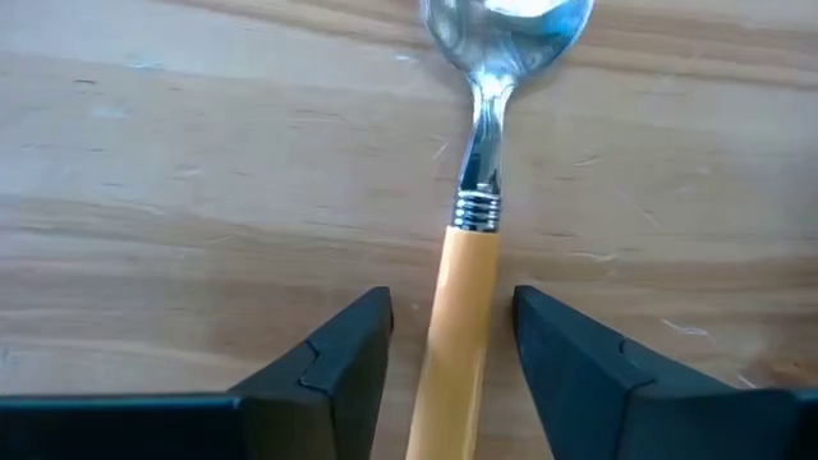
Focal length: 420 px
[request] What is the current distance between the fingertips and the spoon at (476, 203)?
1. 0.027 meters
2. 0.012 meters
3. 0.006 meters
[reply] 1
